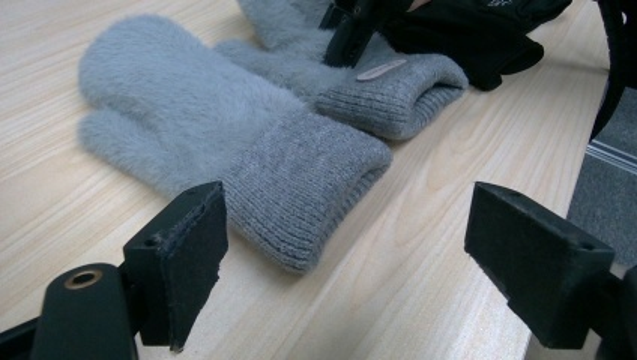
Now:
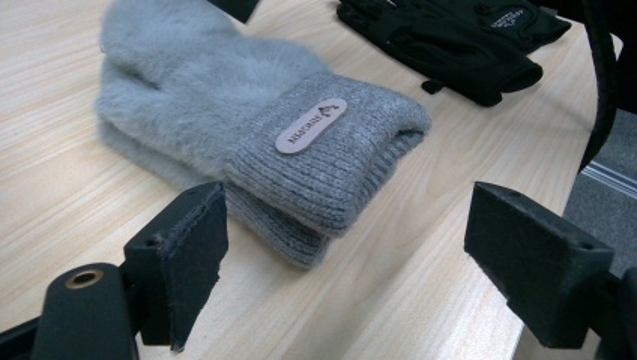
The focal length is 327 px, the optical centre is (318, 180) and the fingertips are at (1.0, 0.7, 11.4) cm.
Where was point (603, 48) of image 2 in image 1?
[614, 20]
